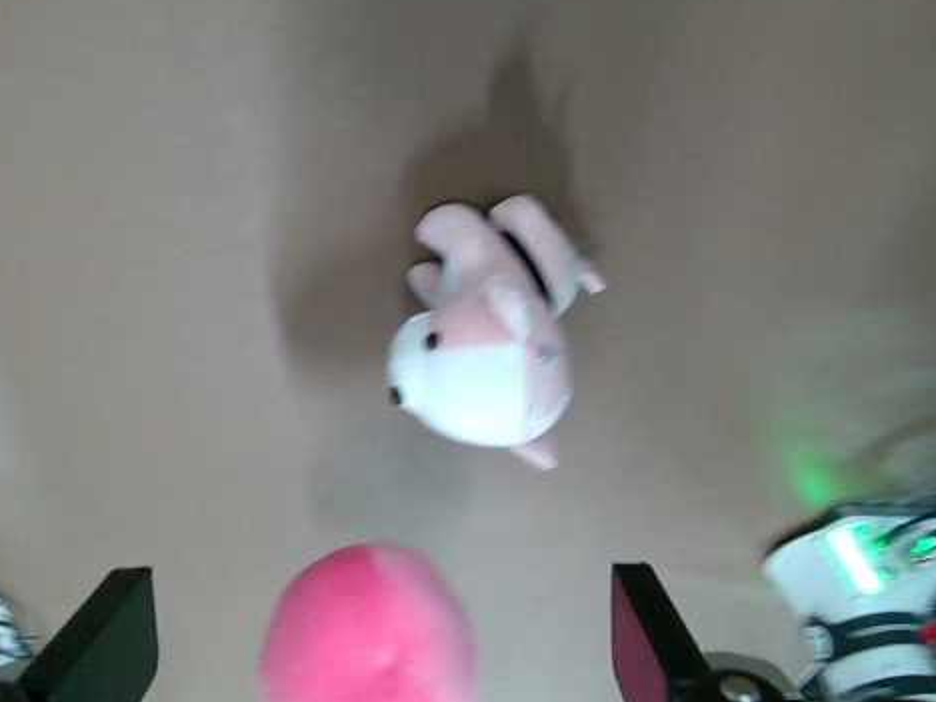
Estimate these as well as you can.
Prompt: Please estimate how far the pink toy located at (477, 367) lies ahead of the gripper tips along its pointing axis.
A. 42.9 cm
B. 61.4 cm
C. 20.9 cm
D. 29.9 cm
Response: D

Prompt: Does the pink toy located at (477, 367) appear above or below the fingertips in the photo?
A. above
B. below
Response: A

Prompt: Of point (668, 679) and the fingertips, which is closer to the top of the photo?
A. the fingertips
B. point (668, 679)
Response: A

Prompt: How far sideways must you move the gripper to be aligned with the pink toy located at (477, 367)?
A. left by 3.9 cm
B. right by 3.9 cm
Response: B

